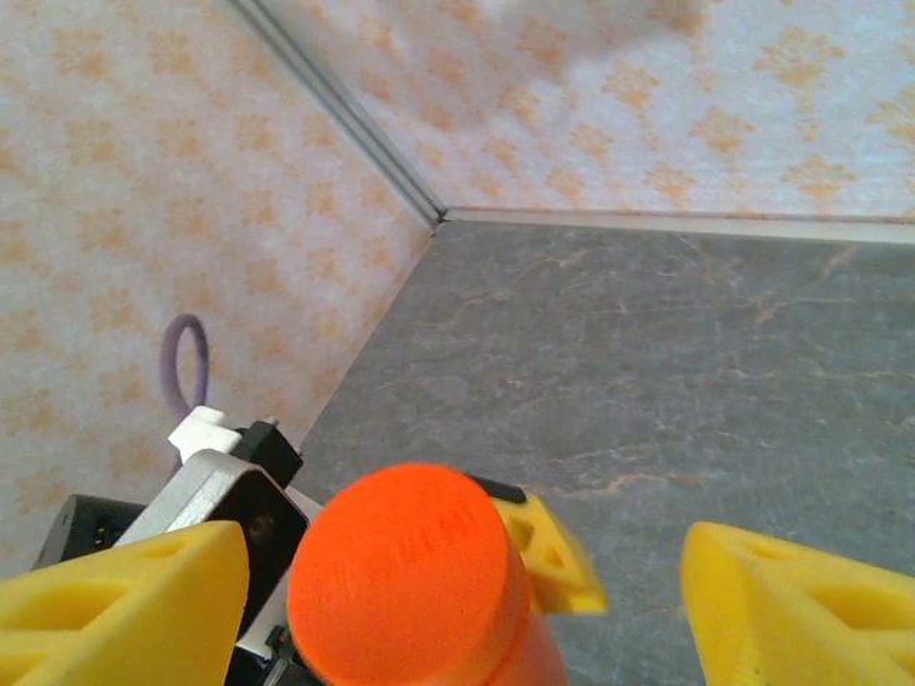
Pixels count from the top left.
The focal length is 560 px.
From the wrist camera, does the orange cap show up left or right of the gripper? Reply in plain English.
=> Left, no doubt.
how much further does the gripper need to advance to be level with the orange cap
A rough figure will do. Reply in plain English.
=> That'd be 1 cm.
